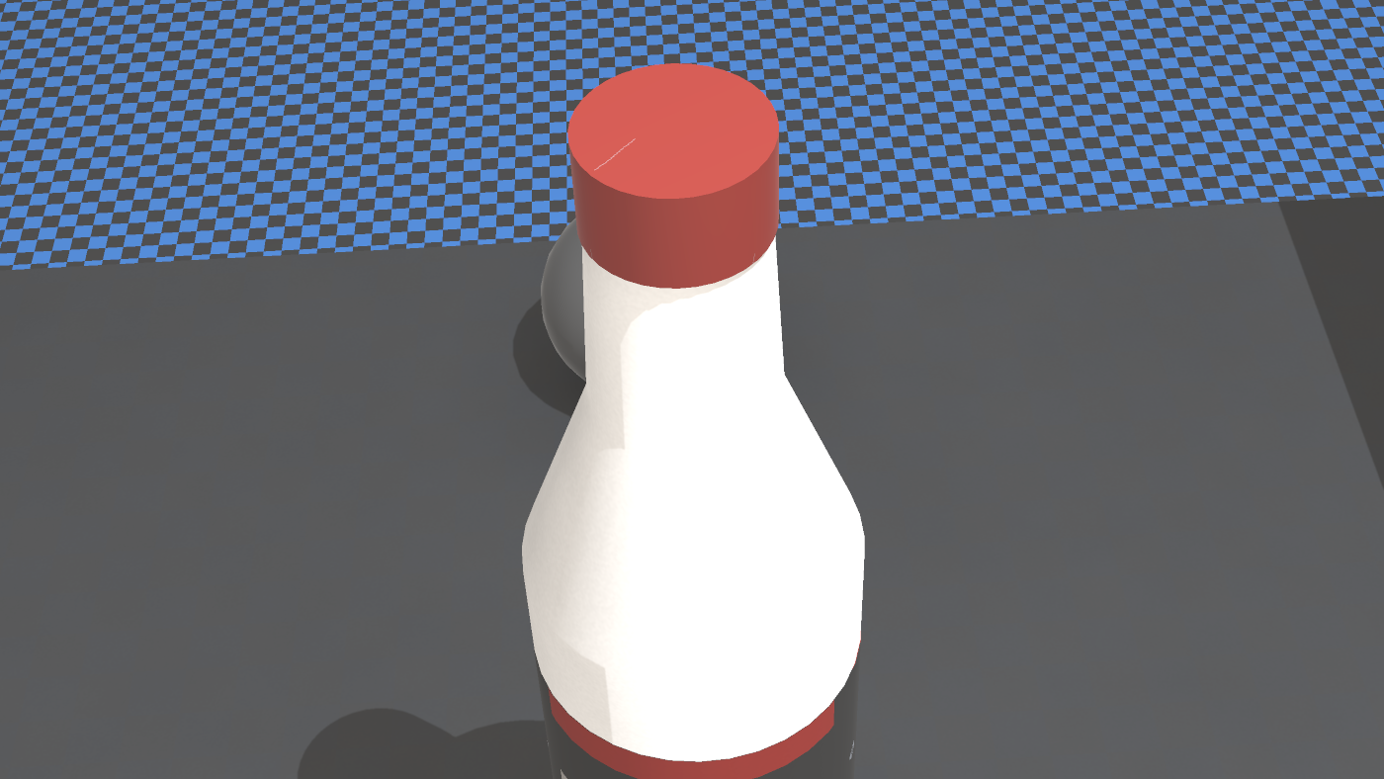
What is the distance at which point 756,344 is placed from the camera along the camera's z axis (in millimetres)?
307

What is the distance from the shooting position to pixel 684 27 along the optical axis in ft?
6.268

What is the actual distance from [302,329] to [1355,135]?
4.535 feet

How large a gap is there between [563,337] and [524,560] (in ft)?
0.635

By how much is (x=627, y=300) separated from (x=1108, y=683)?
9.72 inches

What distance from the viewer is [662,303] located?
11.61 inches

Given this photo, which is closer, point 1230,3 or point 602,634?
point 602,634

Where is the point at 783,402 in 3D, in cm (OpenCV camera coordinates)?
(1.5, 0.2, 32.6)

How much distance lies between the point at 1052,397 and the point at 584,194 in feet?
0.992

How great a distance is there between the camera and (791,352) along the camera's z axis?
58.1cm

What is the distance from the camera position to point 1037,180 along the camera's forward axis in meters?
1.747

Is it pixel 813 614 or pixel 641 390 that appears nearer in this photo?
pixel 641 390

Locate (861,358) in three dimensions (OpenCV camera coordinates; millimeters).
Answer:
(48, -9, 579)

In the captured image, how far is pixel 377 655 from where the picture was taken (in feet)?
1.682

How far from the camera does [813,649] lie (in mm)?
343

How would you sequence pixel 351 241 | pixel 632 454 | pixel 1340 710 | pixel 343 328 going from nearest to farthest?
pixel 632 454 → pixel 1340 710 → pixel 343 328 → pixel 351 241

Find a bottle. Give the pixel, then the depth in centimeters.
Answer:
(689, 467), 31.8 centimeters

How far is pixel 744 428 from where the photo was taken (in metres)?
0.317
